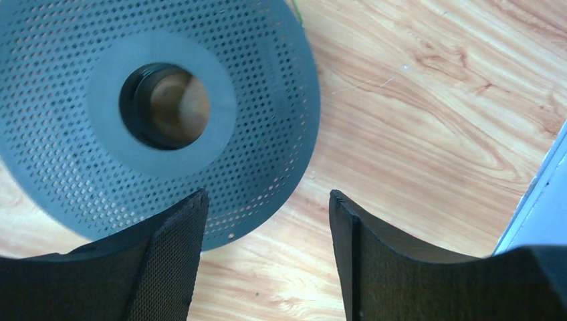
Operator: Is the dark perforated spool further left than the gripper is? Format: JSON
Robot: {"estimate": true}
